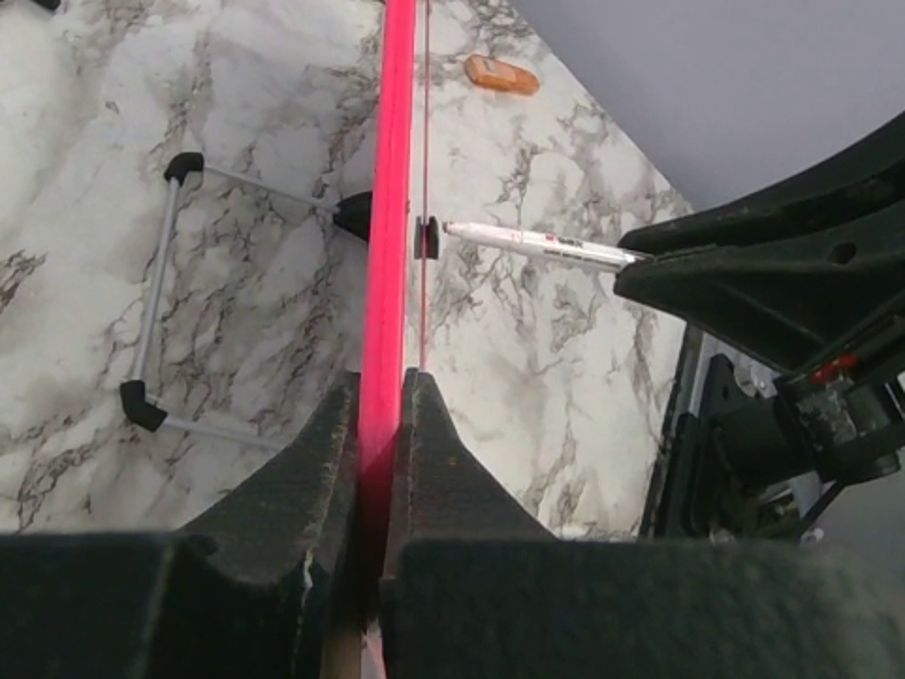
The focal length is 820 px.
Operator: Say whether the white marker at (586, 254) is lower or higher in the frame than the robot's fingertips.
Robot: higher
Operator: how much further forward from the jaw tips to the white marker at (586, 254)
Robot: around 5.2 in
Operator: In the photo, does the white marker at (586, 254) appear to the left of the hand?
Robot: no
